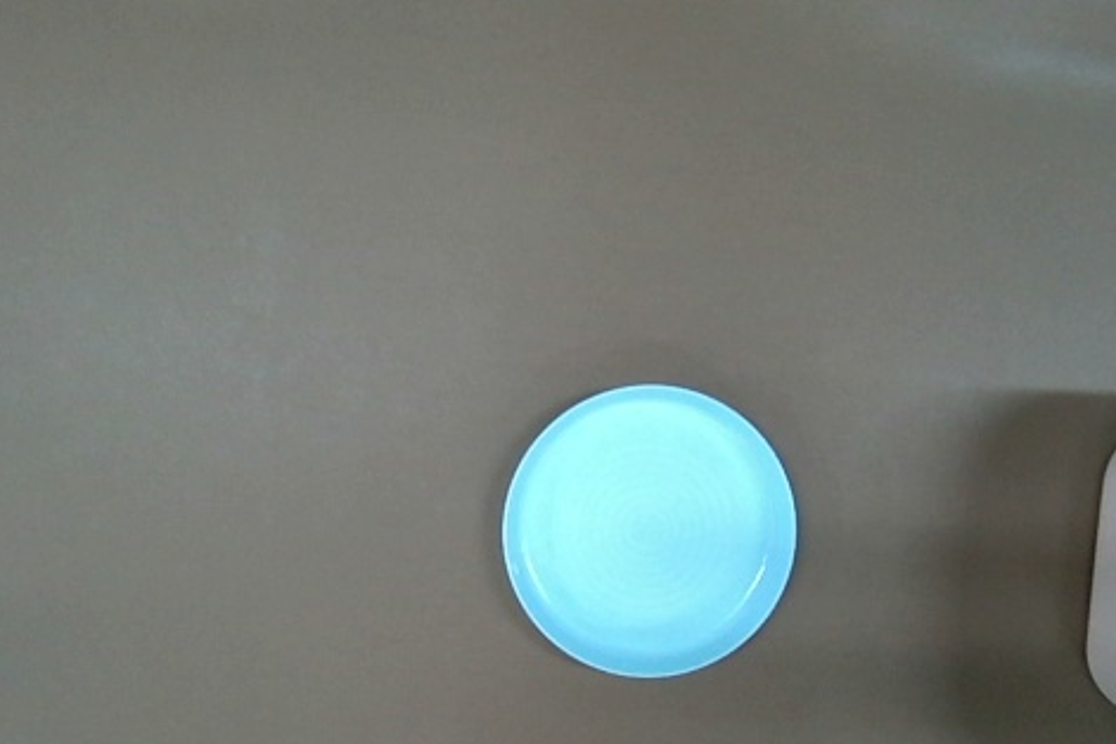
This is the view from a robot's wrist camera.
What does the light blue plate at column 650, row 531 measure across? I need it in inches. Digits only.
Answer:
7.4
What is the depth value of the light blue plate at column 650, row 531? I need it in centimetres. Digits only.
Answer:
59.5
